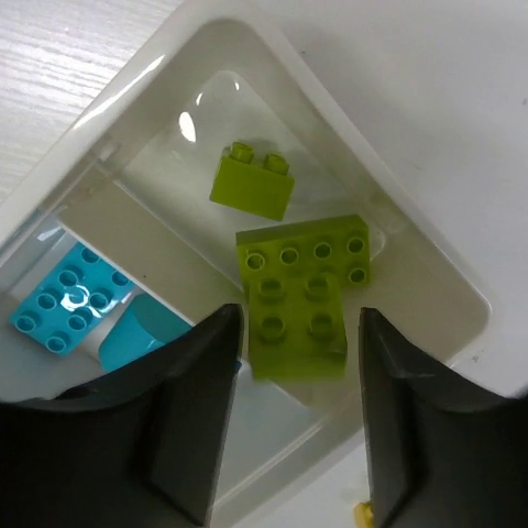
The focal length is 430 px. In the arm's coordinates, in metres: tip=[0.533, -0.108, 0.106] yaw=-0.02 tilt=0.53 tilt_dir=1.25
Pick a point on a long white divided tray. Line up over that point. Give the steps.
Long white divided tray: at (122, 186)
Going straight down, the gripper lands at: (280, 264)
Gap right in the picture: about -0.071 m
Gap up in the picture: about 0.031 m
Picture right, in the arm's axes = (cos(yaw), sin(yaw)) = (cos(-0.02), sin(-0.02)) = (1.000, -0.020)
Picture up, in the arm's axes = (-sin(yaw), cos(yaw)) = (0.020, 1.000)
Move = gap right * picture right + gap up * picture up = -0.071 * (1.000, -0.020) + 0.031 * (0.020, 1.000) = (-0.070, 0.032) m
New position = tip + move = (0.533, -0.108) + (-0.070, 0.032) = (0.463, -0.076) m
Length of the move = sqrt((-0.070)^2 + 0.032^2) = 0.077 m
Lined up already (within 0.02 m)? 0.077 >= 0.02, so no
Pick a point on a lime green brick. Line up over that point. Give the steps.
Lime green brick: at (257, 189)
Going straight down, the gripper lands at: (280, 264)
Gap right in the picture: about -0.009 m
Gap up in the picture: about 0.034 m
Picture right, in the arm's axes = (cos(yaw), sin(yaw)) = (cos(-0.02), sin(-0.02)) = (1.000, -0.020)
Picture up, in the arm's axes = (-sin(yaw), cos(yaw)) = (0.020, 1.000)
Move = gap right * picture right + gap up * picture up = -0.009 * (1.000, -0.020) + 0.034 * (0.020, 1.000) = (-0.008, 0.034) m
New position = tip + move = (0.533, -0.108) + (-0.008, 0.034) = (0.525, -0.074) m
Length of the move = sqrt((-0.008)^2 + 0.034^2) = 0.035 m
Lined up already (within 0.02 m)? 0.035 >= 0.02, so no
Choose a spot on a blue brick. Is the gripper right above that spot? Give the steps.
Blue brick: at (84, 286)
Going straight down, the gripper lands at: (280, 264)
Gap right in the picture: about -0.090 m
Gap up in the picture: about -0.011 m
Picture right, in the arm's axes = (cos(yaw), sin(yaw)) = (cos(-0.02), sin(-0.02)) = (1.000, -0.020)
Picture up, in the arm's axes = (-sin(yaw), cos(yaw)) = (0.020, 1.000)
Move = gap right * picture right + gap up * picture up = -0.090 * (1.000, -0.020) + (-0.011) * (0.020, 1.000) = (-0.090, -0.009) m
New position = tip + move = (0.533, -0.108) + (-0.090, -0.009) = (0.443, -0.117) m
Length of the move = sqrt((-0.090)^2 + (-0.009)^2) = 0.090 m
Lined up (within 0.02 m)? 0.090 >= 0.02, so no
